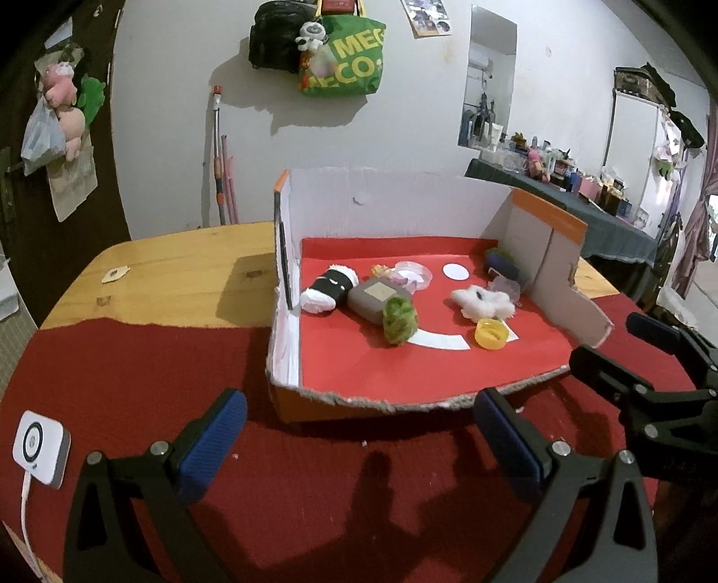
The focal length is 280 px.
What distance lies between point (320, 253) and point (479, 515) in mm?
282

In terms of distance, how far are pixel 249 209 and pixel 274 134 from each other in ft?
1.19

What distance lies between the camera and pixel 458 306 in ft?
0.85

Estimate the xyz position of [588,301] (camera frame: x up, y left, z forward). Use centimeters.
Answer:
(0.9, -22.9, 20.3)

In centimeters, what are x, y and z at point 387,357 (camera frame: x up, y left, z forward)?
(-3.5, -2.1, 20.2)

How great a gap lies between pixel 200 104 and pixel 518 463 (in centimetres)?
132.2

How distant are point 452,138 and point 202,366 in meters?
1.35

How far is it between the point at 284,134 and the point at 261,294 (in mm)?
999

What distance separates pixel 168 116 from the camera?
725 millimetres

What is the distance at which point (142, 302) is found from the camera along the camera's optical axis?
245 millimetres

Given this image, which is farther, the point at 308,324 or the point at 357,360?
the point at 308,324

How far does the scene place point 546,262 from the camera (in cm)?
25.7

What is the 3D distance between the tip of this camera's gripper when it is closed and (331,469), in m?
0.06

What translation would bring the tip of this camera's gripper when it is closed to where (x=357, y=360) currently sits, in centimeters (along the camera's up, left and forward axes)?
(-0.2, 0.1, 6.8)

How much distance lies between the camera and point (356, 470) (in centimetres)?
13.9

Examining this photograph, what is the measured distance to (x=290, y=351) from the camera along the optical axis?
0.20 meters

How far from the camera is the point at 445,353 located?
209 millimetres

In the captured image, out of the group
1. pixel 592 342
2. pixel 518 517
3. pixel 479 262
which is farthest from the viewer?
pixel 479 262

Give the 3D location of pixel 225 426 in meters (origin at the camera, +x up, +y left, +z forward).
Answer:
(-0.042, 0.048, 0.084)

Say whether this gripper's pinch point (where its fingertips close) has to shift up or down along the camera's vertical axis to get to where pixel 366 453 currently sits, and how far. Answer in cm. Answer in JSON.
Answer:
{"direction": "down", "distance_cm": 5.1}

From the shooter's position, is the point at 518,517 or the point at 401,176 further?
the point at 401,176

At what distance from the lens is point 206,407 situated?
0.527 ft

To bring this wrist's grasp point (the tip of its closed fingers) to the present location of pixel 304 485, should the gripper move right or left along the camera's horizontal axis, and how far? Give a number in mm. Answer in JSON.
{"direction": "left", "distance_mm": 31}

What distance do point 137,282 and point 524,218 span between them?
1.634 ft

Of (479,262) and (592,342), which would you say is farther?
(479,262)

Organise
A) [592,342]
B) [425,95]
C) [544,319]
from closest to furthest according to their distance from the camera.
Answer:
[592,342], [544,319], [425,95]

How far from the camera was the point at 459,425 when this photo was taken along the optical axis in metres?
0.16
